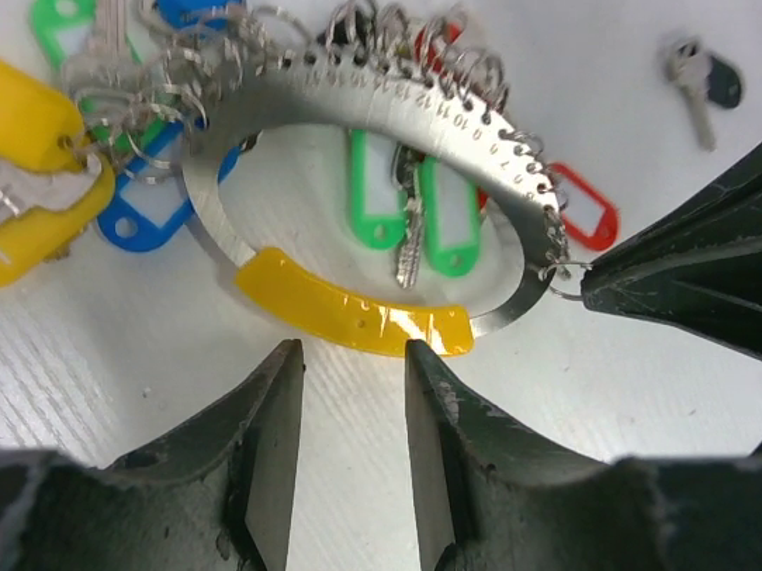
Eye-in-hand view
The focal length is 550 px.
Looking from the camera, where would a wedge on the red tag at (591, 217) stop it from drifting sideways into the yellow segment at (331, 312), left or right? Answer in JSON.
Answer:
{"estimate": "left"}
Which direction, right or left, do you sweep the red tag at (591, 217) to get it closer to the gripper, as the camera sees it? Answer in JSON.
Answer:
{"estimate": "left"}
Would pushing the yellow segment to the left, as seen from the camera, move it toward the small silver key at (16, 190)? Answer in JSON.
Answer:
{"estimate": "yes"}
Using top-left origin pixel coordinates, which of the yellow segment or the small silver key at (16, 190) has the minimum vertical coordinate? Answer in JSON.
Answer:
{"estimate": "the small silver key"}
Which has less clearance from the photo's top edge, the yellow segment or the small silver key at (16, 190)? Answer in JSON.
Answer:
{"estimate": "the small silver key"}
